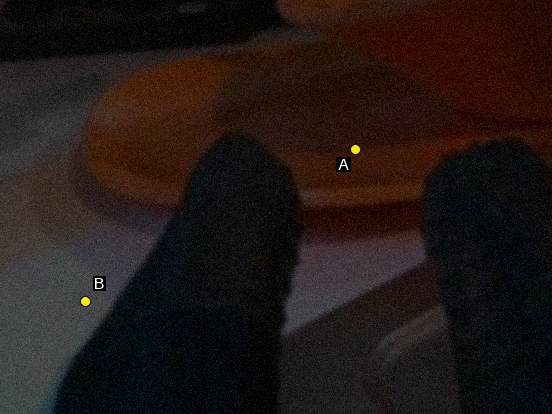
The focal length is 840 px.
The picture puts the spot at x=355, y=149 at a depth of 29 centimetres.
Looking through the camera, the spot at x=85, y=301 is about 24 centimetres away.
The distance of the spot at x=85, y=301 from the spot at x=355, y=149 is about 10 centimetres.
